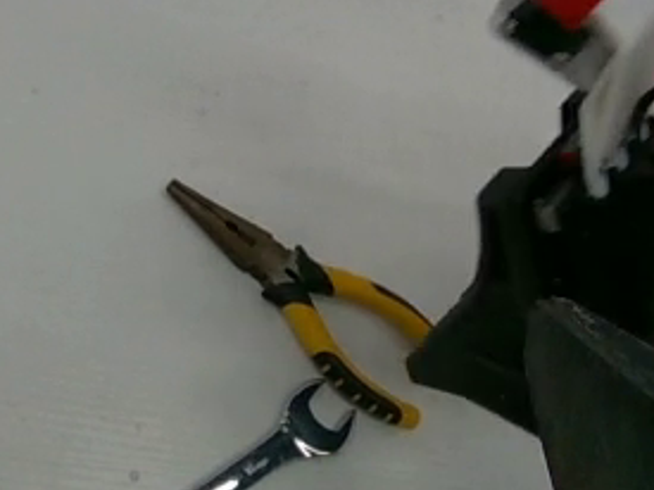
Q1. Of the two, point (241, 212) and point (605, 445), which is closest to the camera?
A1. point (605, 445)

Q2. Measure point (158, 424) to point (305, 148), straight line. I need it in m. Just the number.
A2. 0.167

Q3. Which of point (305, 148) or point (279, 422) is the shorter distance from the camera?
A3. point (279, 422)

